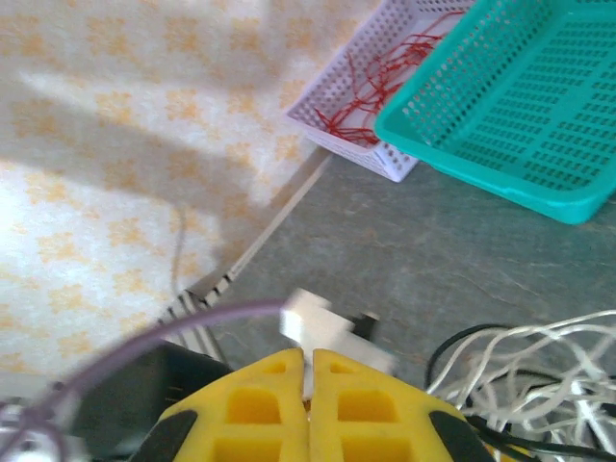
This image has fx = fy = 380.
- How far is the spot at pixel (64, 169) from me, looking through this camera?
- That's 52.0 cm.
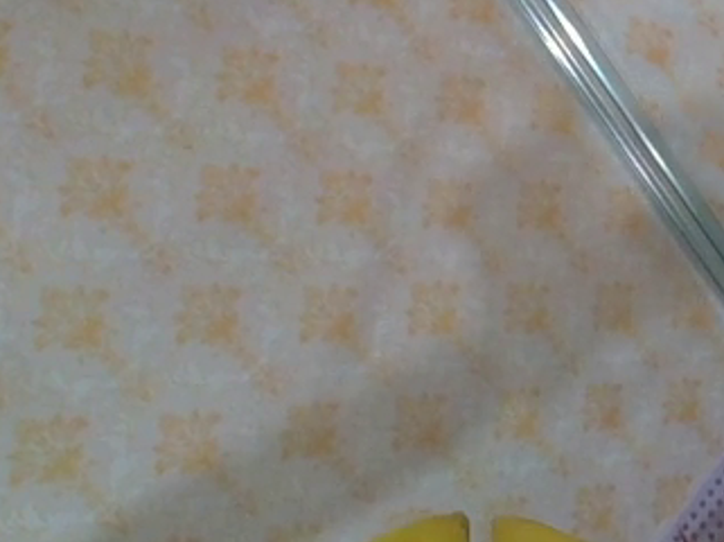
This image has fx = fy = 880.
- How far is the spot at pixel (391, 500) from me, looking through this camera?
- That's 73.7 cm.
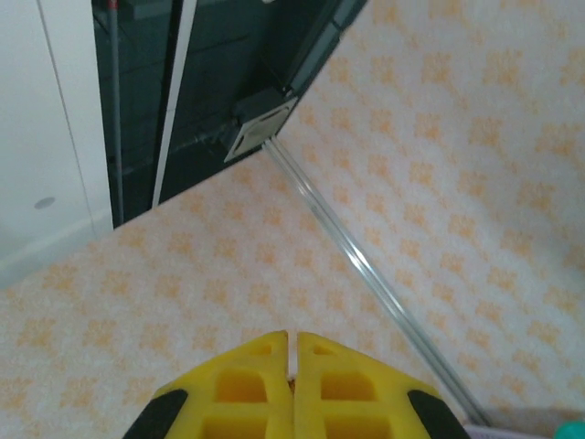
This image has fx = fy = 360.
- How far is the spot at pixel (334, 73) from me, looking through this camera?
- That's 68.6 cm.
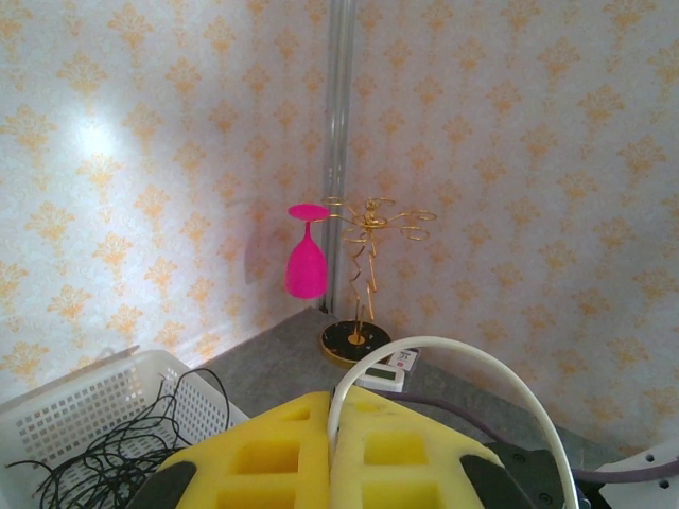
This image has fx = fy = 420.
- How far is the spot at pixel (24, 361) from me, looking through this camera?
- That's 58.0 cm.
